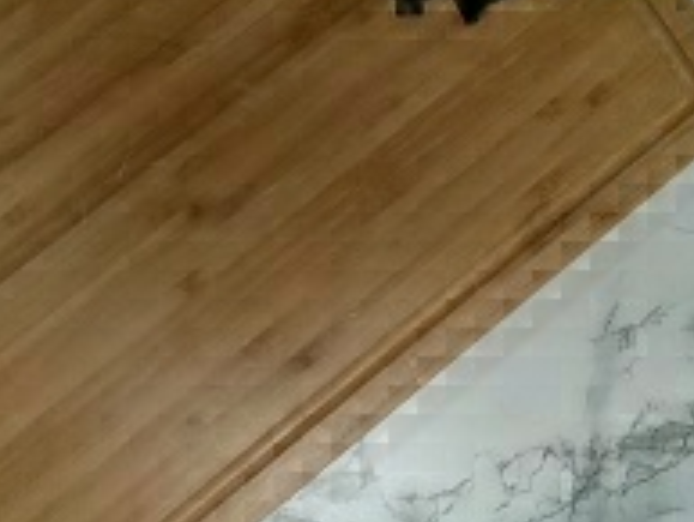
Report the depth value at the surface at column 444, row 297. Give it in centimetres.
44.4

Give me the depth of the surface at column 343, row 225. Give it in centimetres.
44.3

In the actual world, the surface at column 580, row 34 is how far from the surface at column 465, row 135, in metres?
0.064

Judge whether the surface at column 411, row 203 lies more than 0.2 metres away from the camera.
Yes.

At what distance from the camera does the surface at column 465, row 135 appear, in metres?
0.452

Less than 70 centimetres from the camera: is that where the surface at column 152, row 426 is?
Yes.

